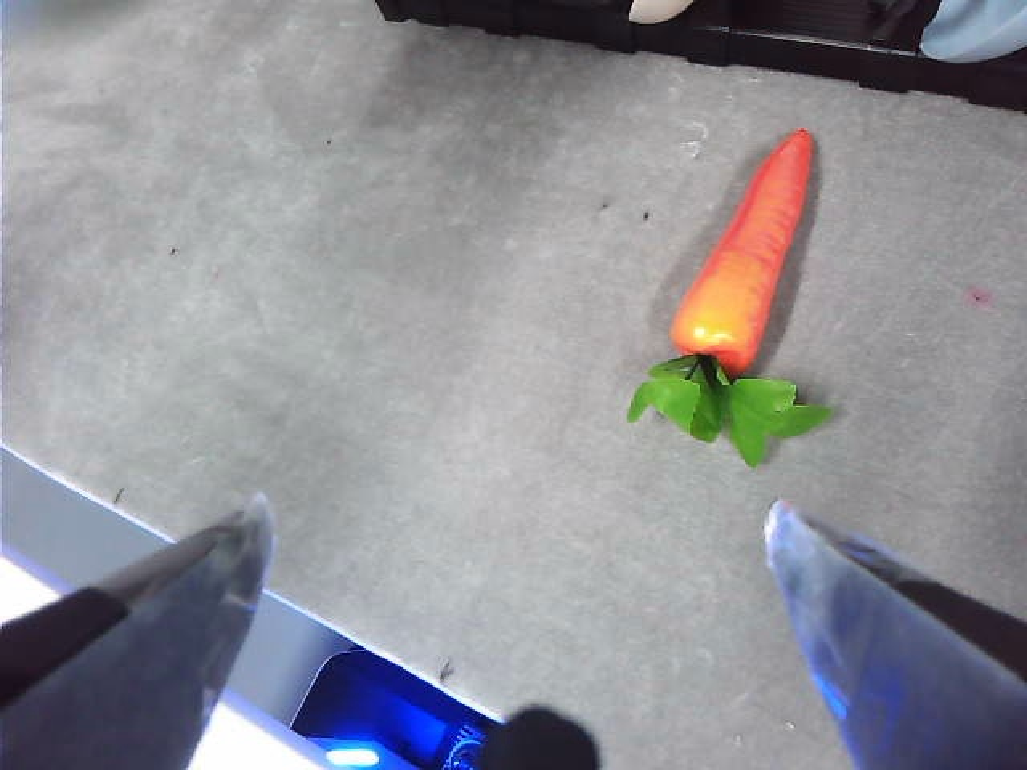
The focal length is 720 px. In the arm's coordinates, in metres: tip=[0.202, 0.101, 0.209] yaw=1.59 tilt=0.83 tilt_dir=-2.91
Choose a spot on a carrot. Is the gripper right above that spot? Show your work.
Carrot: pixel (745, 273)
Going straight down, the gripper lands at: (627, 637)
Offset right in the image ≈ 0.065 m
Offset up in the image ≈ 0.150 m
Image right, in the arm's axes = (cos(yaw), sin(yaw)) = (cos(1.59), sin(1.59)) = (-0.019, 1.000)
Image up, in the arm's axes = (-sin(yaw), cos(yaw)) = (-1.000, -0.019)
Move = offset right × image right + offset up × image up = 0.065 × (-0.019, 1.000) + 0.150 × (-1.000, -0.019) = (-0.151, 0.062) m
Goal = tip + move = (0.202, 0.101) + (-0.151, 0.062) = (0.051, 0.163) m
Length of the move = √((-0.151)² + 0.062²) = 0.163 m
Lined up (within 0.02 m)? 0.163 ≥ 0.02, so no
